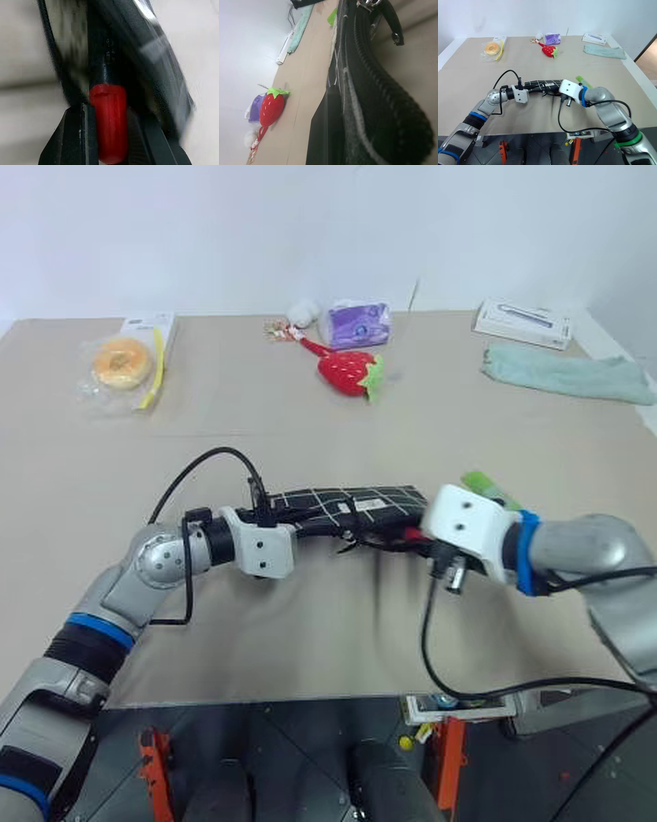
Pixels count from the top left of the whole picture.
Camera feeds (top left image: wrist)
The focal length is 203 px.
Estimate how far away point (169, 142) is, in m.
0.070
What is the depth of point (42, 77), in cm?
13.1
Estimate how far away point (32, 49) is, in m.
0.135
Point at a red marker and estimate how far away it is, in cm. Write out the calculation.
Position in the image: (108, 129)
Opposite edges: (107, 84), (110, 164)
Span in the image = sqrt((110 - 107)**2 + (164 - 84)**2) = 80 px
Actual span ~ 3.3 cm
Distance from the camera = focal length * actual span / span in the image = 203 * 3.3 / 80 = 8.4 cm
